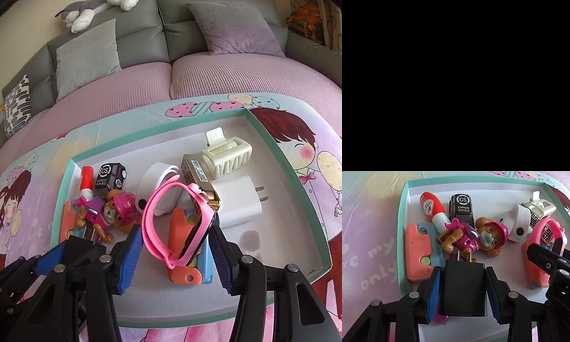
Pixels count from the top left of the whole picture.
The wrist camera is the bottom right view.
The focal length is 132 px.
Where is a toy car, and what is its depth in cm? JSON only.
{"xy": [462, 209], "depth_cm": 16.3}
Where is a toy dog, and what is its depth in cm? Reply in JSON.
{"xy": [462, 237], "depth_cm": 13.7}
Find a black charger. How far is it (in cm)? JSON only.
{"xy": [463, 289], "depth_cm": 10.5}
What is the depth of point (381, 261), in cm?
14.6
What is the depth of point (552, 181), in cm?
31.8
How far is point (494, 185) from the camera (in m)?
0.228
